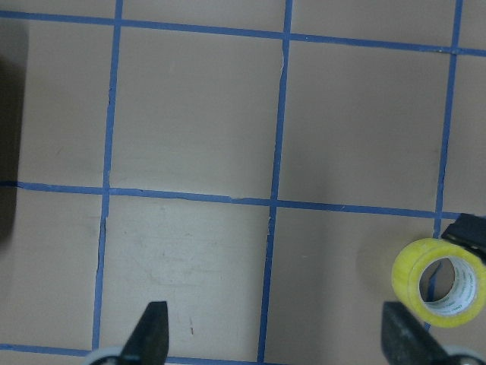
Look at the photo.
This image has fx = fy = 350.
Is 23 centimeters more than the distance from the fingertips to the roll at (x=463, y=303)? No
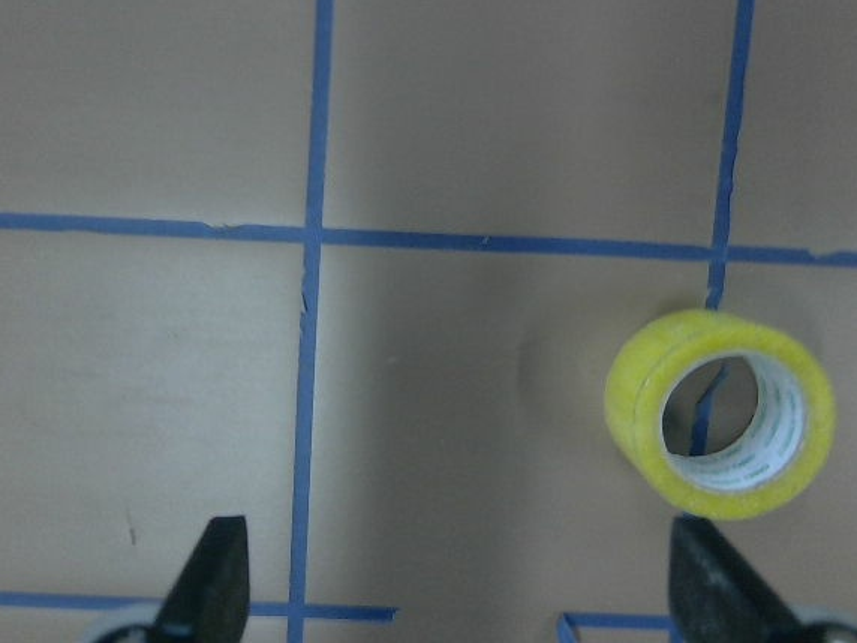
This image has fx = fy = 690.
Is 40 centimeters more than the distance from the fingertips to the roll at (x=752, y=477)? Yes
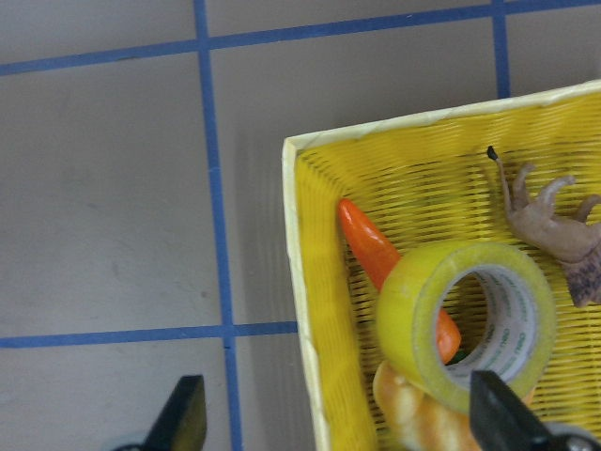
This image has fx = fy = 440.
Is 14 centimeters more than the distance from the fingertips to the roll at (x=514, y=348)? No
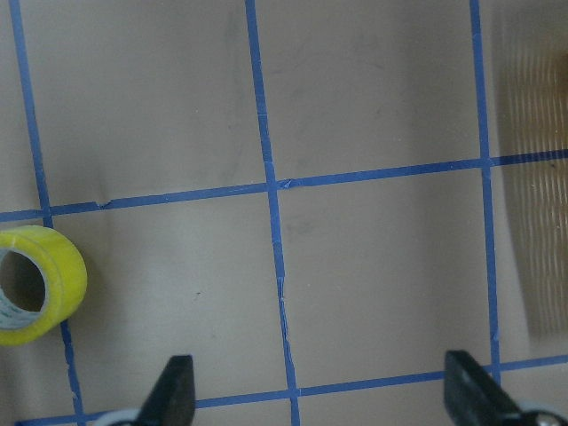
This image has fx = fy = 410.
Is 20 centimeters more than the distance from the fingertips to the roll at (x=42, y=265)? No
